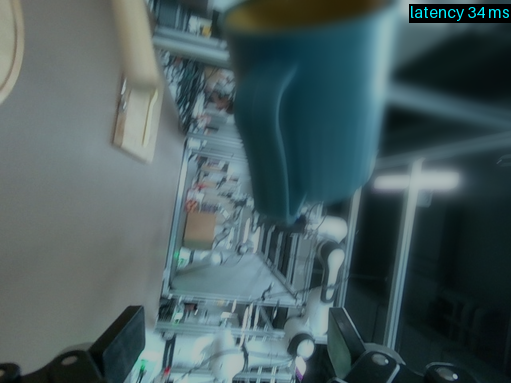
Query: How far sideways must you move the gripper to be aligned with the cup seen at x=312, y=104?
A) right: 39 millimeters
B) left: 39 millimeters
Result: A
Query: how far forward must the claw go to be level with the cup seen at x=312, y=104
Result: 7 millimeters
